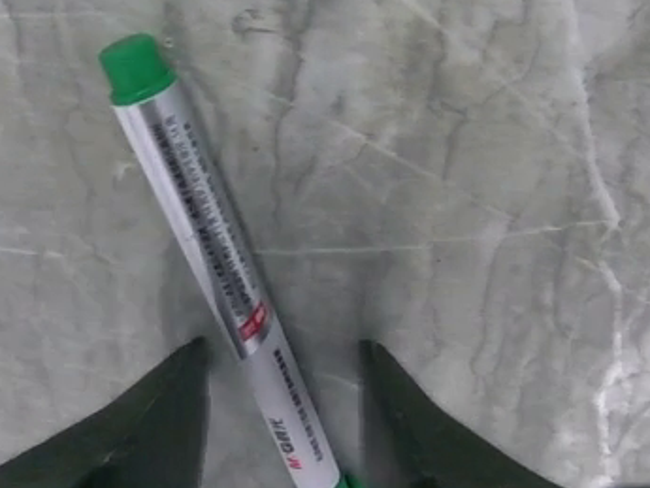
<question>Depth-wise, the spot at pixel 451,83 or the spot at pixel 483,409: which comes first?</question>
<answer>The spot at pixel 451,83.</answer>
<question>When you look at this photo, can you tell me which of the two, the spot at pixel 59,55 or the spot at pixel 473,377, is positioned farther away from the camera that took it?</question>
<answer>The spot at pixel 473,377 is further.</answer>
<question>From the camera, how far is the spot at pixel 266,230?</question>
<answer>About 13.4 cm.</answer>
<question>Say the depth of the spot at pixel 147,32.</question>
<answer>Roughly 11.5 cm from the viewpoint.</answer>
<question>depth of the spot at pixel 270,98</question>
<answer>Its depth is about 12.1 cm.</answer>
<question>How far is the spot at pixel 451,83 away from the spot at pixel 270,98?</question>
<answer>It comes to 2.9 cm.</answer>
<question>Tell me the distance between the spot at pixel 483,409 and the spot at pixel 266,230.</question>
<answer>The distance is about 6.3 cm.</answer>
